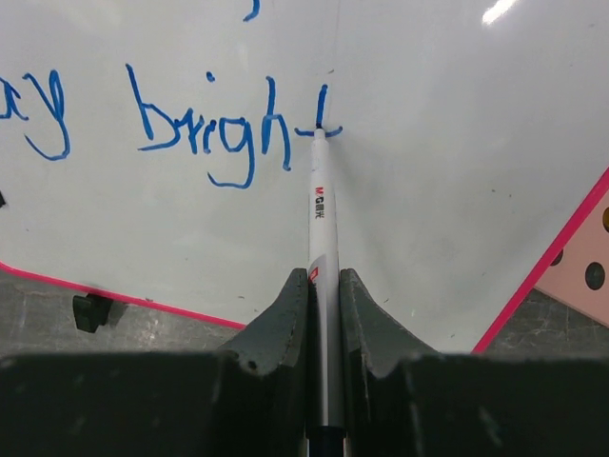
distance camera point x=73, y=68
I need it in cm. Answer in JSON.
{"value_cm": 19}
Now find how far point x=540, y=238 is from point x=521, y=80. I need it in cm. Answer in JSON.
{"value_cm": 8}
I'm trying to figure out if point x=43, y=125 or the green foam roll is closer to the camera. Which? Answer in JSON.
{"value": null}
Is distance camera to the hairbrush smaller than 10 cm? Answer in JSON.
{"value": null}
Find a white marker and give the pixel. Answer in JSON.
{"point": [322, 219]}
